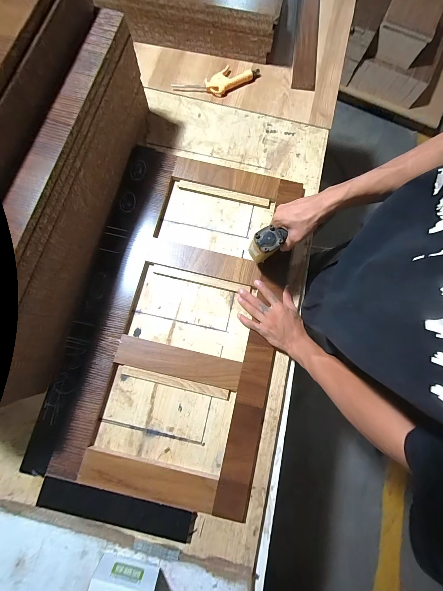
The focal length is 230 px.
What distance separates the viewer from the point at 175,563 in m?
0.445

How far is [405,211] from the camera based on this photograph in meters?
0.298

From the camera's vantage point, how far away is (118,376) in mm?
510

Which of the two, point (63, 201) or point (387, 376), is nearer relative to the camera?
point (387, 376)

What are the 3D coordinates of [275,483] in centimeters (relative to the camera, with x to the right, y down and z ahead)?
(11.3, 39.2, 48.7)

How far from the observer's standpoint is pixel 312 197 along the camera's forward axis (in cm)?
41.2

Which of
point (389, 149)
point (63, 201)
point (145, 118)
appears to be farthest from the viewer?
point (389, 149)

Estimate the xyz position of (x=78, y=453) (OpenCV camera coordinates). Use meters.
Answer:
(-0.287, 0.317, 0.466)

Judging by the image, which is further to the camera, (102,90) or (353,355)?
(102,90)

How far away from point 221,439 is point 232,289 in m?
0.320

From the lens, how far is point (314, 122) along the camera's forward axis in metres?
0.651

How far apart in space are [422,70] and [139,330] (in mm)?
2309

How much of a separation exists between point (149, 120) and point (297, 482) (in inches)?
75.96

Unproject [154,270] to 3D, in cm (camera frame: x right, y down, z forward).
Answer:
(-15.8, -5.8, 54.9)

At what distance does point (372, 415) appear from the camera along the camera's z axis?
0.313 meters

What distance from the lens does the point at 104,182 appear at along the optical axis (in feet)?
1.726

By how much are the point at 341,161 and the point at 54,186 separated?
6.108ft

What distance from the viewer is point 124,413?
49.6cm

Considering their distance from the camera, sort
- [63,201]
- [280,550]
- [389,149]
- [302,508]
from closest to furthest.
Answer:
[63,201]
[280,550]
[302,508]
[389,149]

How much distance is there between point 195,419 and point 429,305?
45.0 cm

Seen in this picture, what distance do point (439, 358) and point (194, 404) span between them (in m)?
0.426

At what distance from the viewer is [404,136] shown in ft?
5.503
